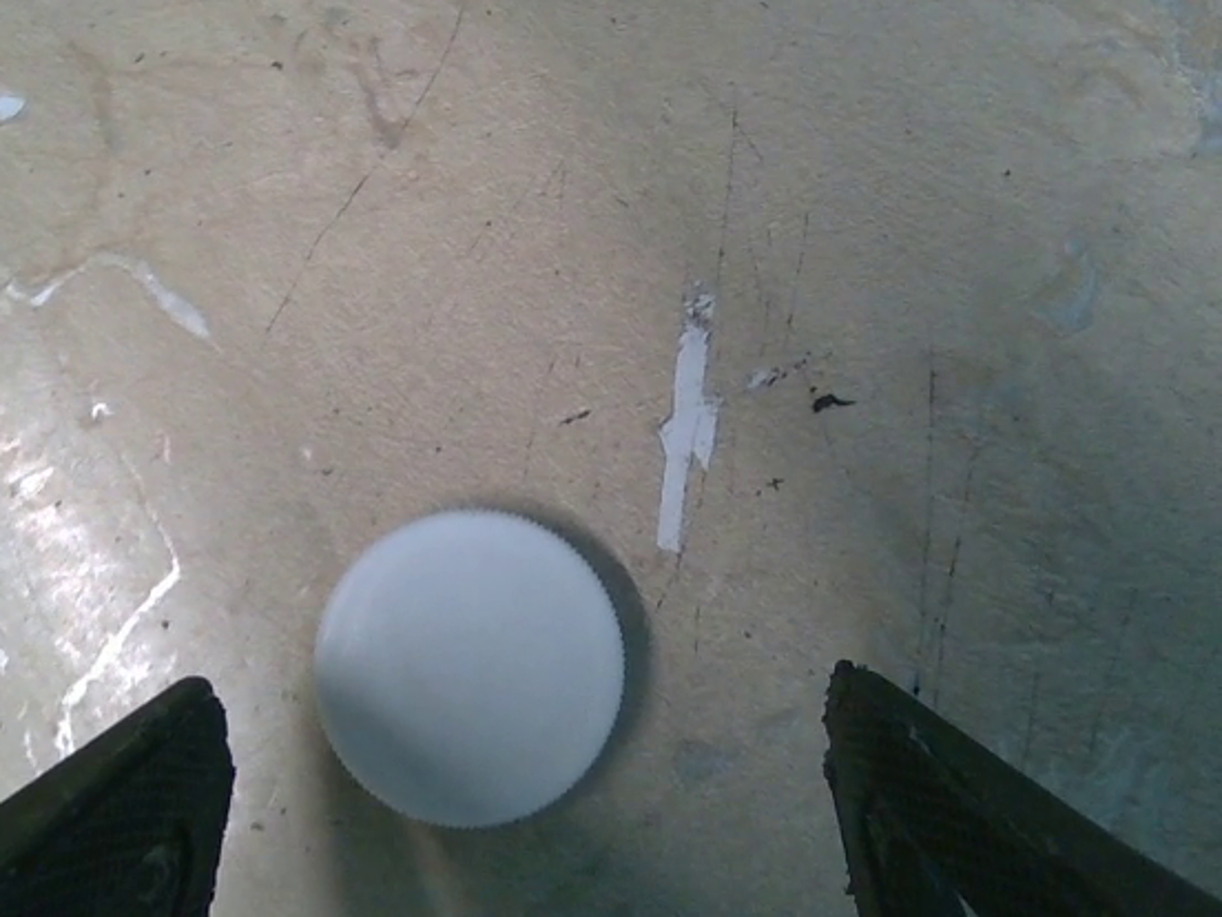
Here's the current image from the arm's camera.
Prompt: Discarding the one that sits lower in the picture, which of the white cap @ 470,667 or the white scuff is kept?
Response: the white scuff

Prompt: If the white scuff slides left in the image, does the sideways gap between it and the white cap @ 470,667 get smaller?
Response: yes

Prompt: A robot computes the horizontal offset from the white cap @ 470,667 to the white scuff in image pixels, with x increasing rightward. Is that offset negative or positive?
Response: positive

